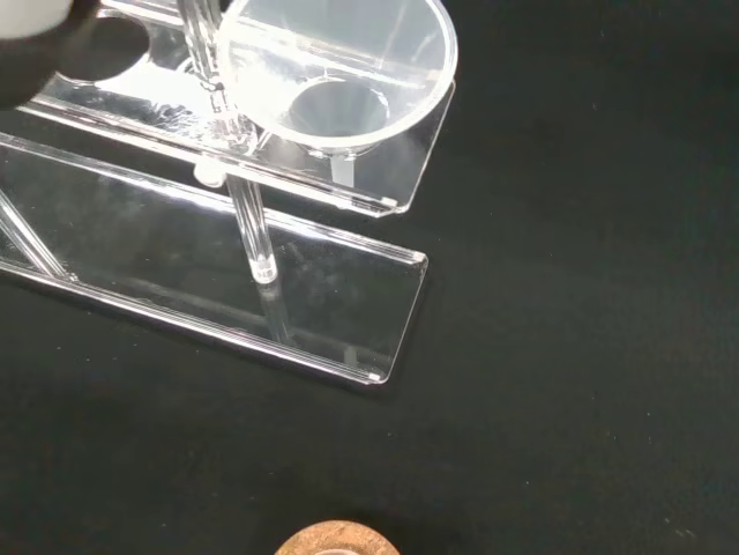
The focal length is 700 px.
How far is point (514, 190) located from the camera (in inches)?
19.88

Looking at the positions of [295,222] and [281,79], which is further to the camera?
[295,222]

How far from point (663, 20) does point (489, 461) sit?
406 millimetres

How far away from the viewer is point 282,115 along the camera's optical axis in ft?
0.945

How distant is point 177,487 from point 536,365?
0.225 meters

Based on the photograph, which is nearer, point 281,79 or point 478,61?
point 281,79

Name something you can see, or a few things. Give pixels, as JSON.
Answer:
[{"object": "transparent funnel stand", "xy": [289, 313]}, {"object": "clear funnel", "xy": [335, 71]}, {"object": "cork ring", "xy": [337, 539]}]

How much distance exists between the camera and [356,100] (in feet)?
0.984

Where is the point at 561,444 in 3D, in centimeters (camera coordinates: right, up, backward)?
(11.1, -9.7, -41.7)

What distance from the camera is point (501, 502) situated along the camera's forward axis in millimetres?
400

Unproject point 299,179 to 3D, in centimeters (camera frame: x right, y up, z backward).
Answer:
(-3.0, 4.1, -29.3)

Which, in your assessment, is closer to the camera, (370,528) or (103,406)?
(370,528)

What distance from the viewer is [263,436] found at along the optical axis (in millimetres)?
417

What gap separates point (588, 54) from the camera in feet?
1.869

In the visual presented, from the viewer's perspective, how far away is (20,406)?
0.425 metres

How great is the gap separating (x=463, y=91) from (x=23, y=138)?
0.330 m

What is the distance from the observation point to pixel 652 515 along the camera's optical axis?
0.399 meters

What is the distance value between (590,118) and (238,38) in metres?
0.338
